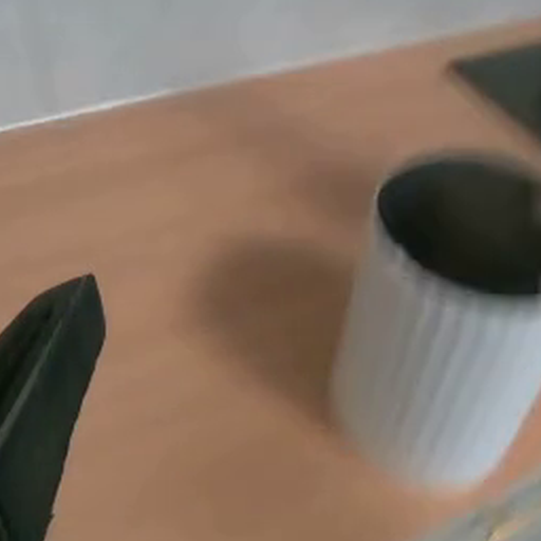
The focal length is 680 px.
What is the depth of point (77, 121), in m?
0.771
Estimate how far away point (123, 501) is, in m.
0.490
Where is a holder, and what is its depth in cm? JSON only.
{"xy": [461, 341], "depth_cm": 38.2}
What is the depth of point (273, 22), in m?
0.810
